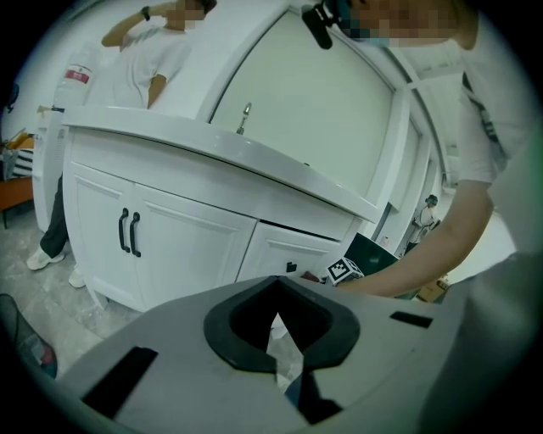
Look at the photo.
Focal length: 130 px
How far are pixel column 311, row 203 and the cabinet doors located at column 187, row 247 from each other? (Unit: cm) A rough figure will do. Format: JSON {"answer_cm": 31}
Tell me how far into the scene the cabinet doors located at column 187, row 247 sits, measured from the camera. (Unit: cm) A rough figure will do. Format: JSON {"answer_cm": 26}
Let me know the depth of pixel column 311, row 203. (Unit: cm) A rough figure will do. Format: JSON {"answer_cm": 31}
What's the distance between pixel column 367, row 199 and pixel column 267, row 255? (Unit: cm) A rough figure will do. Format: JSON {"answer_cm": 135}
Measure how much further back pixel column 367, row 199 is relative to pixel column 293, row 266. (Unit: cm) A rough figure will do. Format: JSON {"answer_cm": 82}
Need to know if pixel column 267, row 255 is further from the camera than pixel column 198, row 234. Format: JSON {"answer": true}
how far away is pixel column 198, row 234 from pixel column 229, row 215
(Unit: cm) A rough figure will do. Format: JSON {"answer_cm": 8}
